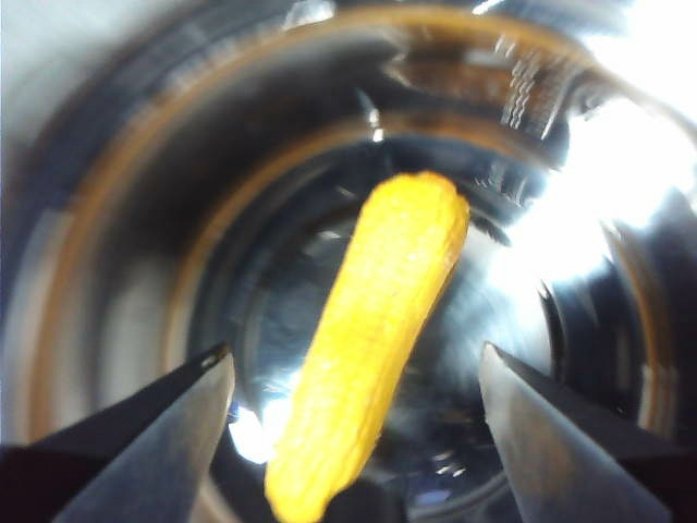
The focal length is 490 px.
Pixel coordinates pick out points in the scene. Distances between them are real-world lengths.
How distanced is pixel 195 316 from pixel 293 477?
0.261ft

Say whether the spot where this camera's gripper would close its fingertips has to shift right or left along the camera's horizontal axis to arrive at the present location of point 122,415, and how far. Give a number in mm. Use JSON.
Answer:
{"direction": "left", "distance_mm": 42}

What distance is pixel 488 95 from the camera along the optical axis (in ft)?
0.542

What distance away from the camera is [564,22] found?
0.132 m

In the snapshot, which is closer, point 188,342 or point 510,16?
point 510,16

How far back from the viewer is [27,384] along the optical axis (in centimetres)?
15.8

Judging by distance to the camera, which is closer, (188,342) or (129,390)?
(129,390)

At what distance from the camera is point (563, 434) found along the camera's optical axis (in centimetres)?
9.1

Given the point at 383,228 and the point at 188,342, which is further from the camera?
the point at 188,342

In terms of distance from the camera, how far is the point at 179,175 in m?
0.188

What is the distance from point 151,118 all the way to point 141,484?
0.132 metres

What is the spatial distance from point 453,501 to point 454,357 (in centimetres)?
5.5

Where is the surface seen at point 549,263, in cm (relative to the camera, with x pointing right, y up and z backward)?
(7.5, -0.1, -19.3)

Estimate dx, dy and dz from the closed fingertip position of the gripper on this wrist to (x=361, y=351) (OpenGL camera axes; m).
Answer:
(0.001, -0.005, -0.030)

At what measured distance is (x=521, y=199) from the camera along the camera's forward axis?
0.632 feet

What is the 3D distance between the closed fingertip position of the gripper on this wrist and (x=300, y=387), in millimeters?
49

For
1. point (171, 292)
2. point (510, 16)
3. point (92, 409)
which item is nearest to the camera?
point (510, 16)

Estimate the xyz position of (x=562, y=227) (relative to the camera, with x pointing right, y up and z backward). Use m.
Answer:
(0.078, 0.013, -0.188)

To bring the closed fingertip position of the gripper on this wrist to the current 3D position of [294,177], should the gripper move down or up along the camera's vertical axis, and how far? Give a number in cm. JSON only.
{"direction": "up", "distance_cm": 6.1}

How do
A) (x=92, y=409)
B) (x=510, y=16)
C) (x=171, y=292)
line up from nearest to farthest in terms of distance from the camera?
(x=510, y=16) < (x=92, y=409) < (x=171, y=292)

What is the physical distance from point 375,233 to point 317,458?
78mm

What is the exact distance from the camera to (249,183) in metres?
0.203

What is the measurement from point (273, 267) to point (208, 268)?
27 millimetres

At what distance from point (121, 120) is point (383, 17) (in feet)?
0.322

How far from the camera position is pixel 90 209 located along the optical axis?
0.573 feet

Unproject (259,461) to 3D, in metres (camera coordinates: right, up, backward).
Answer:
(-0.038, -0.078, -0.191)

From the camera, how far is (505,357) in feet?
0.393
